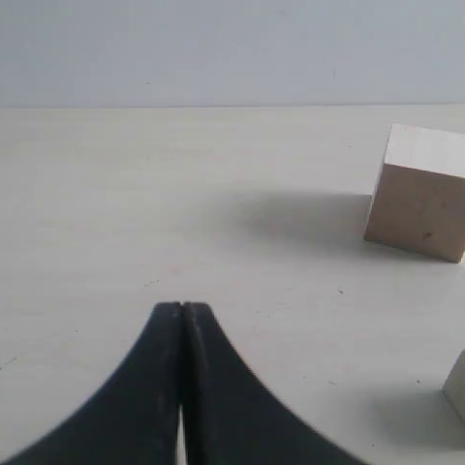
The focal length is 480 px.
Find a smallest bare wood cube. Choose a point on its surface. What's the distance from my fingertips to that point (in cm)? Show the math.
Where the fingertips would meet: at (188, 337), depth ≈ 12.0 cm
Smallest bare wood cube: at (436, 174), depth ≈ 37.0 cm
Forward = object depth - fingertip depth = 37.0 - 12.0 = 25.0 cm
Right of the fingertips ≈ 19.4 cm
Down from the fingertips ≈ -5.9 cm
Distance = √(forward² + right² + down²) = √(25.0² + 19.4² + (-5.9)²) = 32.2 cm
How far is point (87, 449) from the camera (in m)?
0.060
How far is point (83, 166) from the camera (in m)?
0.537
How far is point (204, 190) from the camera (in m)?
0.494
